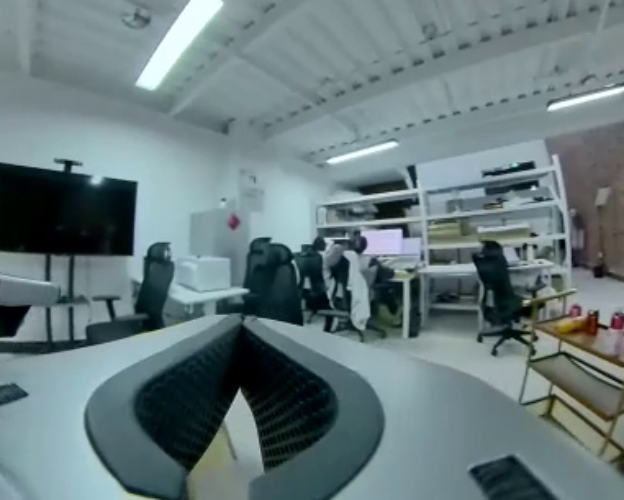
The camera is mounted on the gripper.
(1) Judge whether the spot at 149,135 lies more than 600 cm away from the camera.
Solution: no
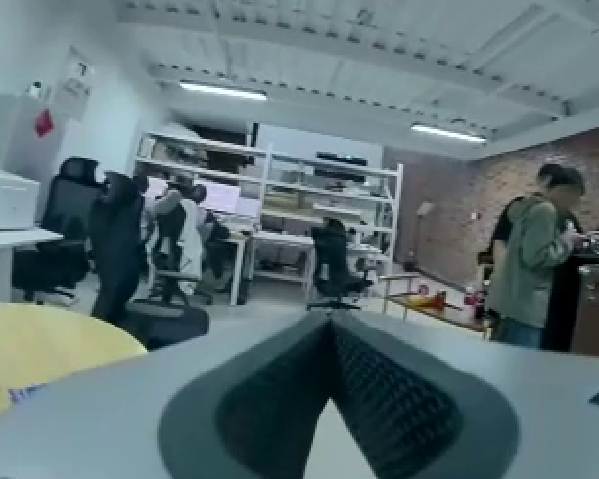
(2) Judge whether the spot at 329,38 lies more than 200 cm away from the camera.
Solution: yes
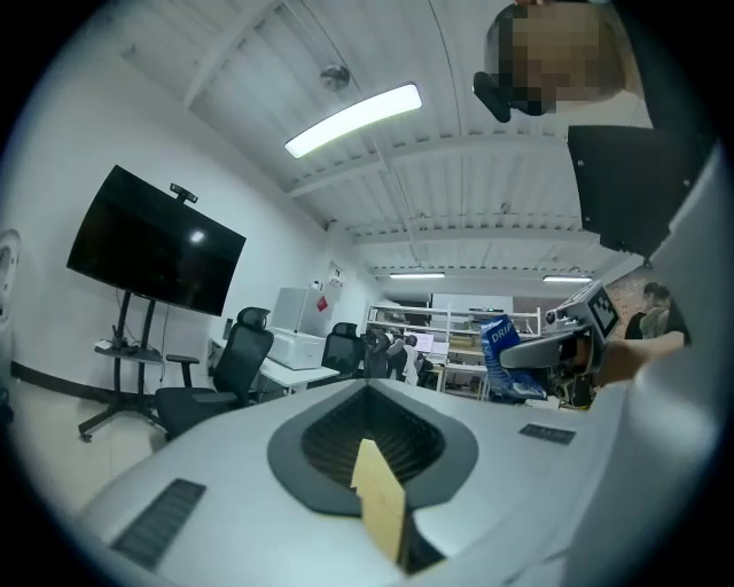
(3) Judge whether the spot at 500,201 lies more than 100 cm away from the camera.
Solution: yes
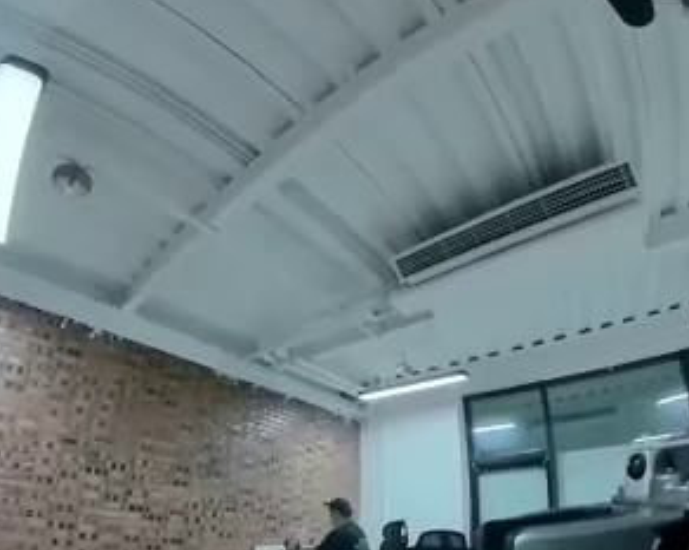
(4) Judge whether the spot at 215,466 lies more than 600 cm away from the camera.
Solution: no
